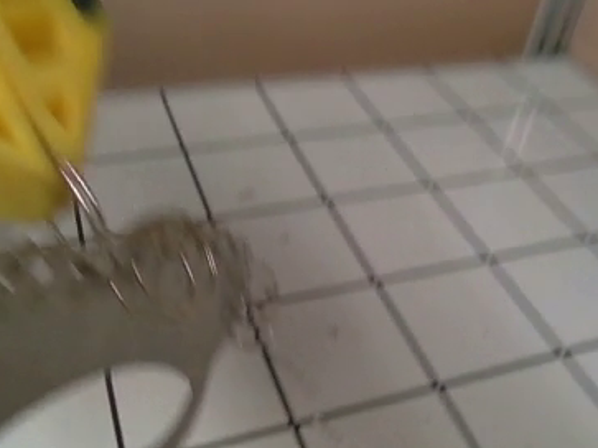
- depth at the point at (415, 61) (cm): 83
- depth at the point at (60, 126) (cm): 12
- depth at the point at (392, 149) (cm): 63
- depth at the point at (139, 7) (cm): 69
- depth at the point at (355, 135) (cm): 64
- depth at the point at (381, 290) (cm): 48
